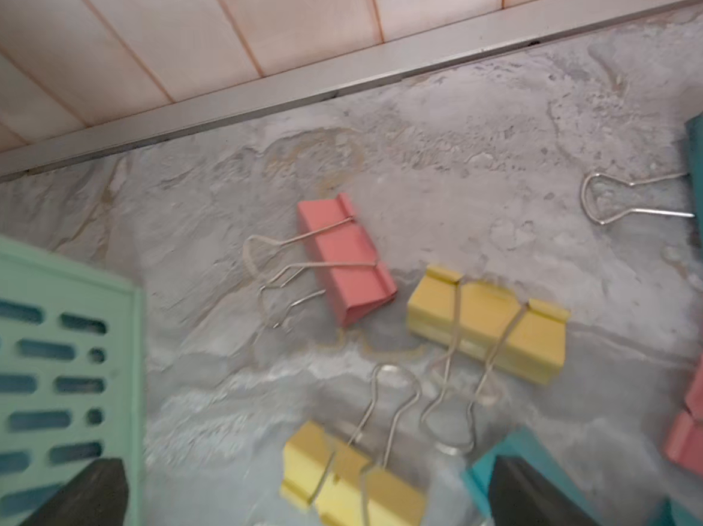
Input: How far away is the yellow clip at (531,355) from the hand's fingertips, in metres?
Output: 0.083 m, roughly.
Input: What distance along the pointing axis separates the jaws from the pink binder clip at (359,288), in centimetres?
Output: The pink binder clip at (359,288) is 7.3 cm ahead.
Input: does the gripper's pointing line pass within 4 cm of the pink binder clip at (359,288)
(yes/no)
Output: yes
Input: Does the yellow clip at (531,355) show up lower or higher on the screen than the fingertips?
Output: In the frame, the yellow clip at (531,355) appears higher than the fingertips.
